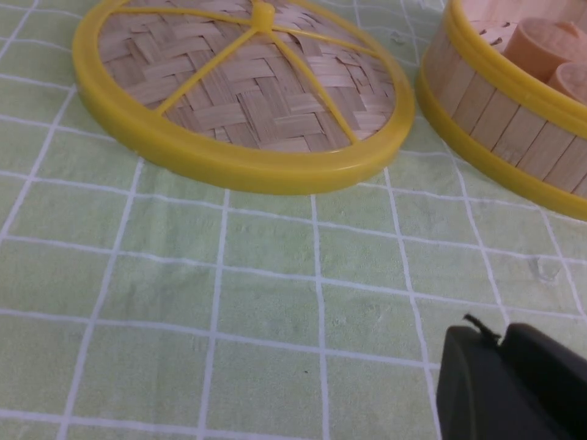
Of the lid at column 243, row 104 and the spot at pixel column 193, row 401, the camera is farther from the lid at column 243, row 104.
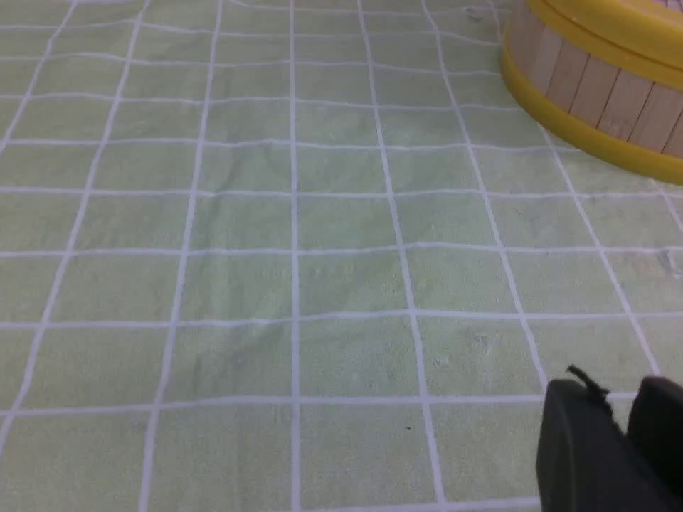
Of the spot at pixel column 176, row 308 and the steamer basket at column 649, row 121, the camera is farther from the steamer basket at column 649, row 121.
